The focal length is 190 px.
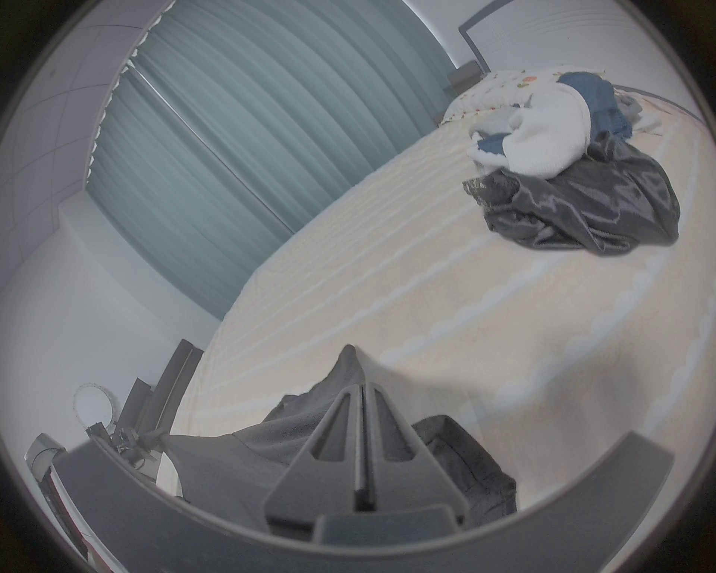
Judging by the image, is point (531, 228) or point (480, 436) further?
point (531, 228)

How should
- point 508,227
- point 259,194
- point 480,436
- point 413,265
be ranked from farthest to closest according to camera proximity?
point 259,194 → point 413,265 → point 508,227 → point 480,436

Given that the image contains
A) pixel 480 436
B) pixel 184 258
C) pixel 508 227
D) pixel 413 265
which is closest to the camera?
pixel 480 436

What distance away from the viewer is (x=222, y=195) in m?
1.240

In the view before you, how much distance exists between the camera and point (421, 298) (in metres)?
0.207

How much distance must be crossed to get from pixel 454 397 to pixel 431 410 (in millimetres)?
20

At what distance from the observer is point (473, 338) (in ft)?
0.472

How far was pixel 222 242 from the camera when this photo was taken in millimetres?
1491

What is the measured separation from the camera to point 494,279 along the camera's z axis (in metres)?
0.162

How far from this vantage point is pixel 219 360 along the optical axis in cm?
56.4

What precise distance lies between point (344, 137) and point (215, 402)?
58.62 inches

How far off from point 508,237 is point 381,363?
0.189 meters

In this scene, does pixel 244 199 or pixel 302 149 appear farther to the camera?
pixel 244 199

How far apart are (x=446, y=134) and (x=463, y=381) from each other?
86.4 centimetres

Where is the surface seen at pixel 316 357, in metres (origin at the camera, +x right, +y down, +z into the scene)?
(-0.057, 0.097, 0.256)

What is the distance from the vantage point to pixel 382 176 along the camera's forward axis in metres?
0.749

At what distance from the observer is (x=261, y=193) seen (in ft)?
4.185

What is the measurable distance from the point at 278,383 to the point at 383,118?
1.483 metres

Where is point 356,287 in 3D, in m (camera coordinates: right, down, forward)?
(-0.002, 0.002, 0.306)

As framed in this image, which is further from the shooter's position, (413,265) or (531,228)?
(413,265)

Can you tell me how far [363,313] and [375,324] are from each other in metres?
0.032

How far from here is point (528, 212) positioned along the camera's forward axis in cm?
14.1

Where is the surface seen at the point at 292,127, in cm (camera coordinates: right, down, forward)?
(-42.3, -103.9, 101.2)
